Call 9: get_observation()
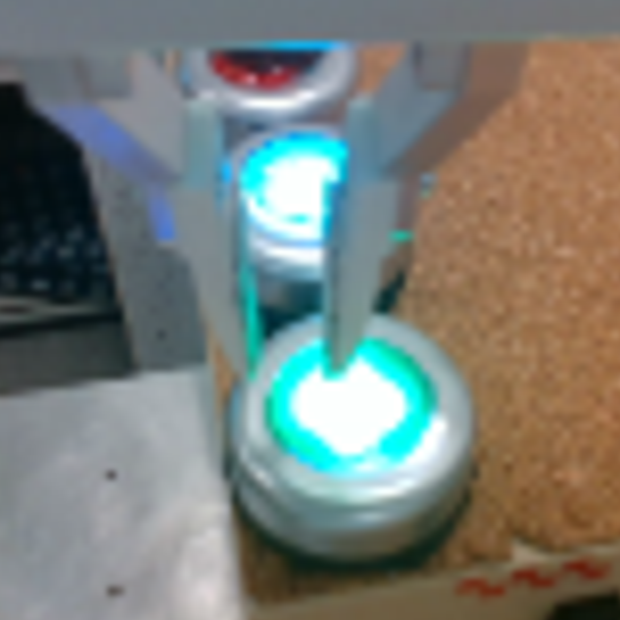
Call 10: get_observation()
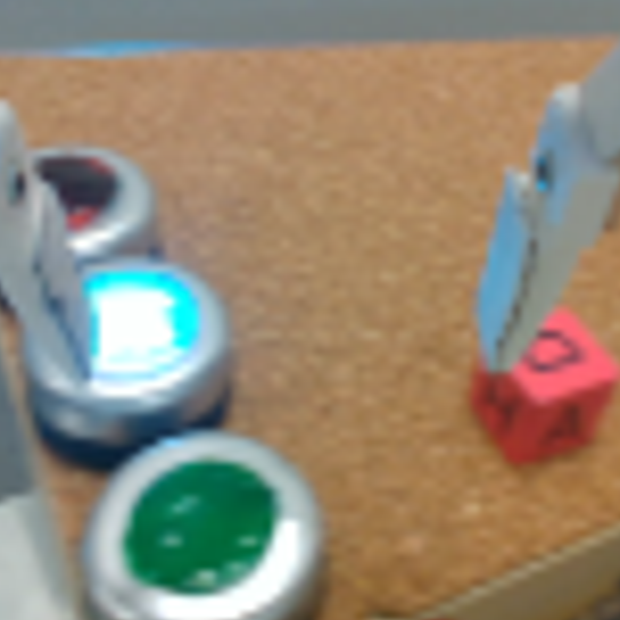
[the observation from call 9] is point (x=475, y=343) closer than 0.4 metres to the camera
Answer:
Yep
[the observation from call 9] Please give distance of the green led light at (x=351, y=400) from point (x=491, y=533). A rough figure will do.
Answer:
About 0.06 metres
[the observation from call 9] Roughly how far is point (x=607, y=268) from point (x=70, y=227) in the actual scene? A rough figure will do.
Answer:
About 1.59 metres
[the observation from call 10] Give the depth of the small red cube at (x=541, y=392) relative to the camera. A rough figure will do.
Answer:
About 0.28 metres
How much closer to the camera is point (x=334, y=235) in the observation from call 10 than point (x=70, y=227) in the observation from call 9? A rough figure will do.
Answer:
1.39 metres
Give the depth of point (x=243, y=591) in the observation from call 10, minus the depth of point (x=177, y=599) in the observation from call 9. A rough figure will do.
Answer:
-0.46 metres
